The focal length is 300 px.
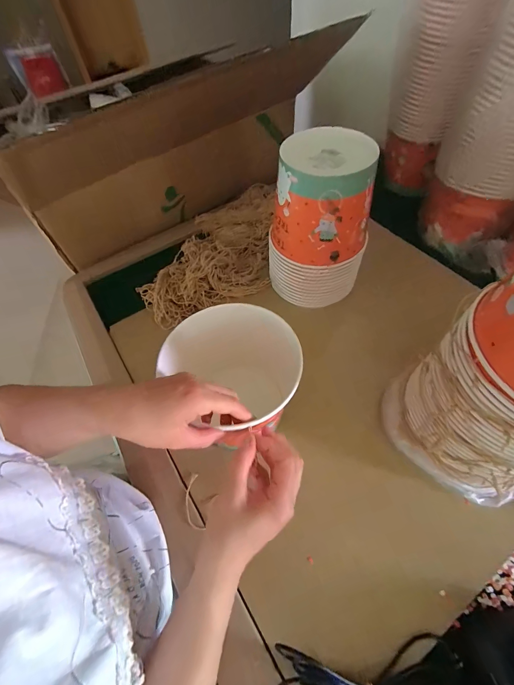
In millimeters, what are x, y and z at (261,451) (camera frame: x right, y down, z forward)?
(4, 103, 283)

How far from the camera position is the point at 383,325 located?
24.83 inches

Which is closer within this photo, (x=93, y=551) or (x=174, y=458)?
(x=93, y=551)

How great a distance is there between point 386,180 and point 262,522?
0.830 meters

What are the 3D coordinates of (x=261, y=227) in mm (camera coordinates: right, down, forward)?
(9, -238, 619)

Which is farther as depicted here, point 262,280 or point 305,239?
point 262,280

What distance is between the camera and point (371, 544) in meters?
0.373

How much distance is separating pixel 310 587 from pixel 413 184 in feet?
2.753

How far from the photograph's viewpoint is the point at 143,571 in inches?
12.76

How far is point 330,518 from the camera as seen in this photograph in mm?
408

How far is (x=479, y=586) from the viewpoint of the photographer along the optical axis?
0.328 metres

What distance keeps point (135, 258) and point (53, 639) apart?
1.965 feet

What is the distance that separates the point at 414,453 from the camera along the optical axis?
1.212ft

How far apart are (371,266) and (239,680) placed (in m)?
0.667

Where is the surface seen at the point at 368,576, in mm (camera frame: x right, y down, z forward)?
(131, 274, 350)

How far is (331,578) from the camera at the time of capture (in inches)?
14.08

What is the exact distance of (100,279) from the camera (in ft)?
2.064

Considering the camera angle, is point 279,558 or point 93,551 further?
point 279,558

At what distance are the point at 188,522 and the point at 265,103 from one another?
767 millimetres

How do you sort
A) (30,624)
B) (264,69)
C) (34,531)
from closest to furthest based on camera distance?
(30,624) < (34,531) < (264,69)

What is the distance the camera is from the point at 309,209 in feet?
1.339

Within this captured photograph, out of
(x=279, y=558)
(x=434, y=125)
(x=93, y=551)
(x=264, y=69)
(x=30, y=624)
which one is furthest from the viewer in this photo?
(x=434, y=125)

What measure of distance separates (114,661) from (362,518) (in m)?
0.301
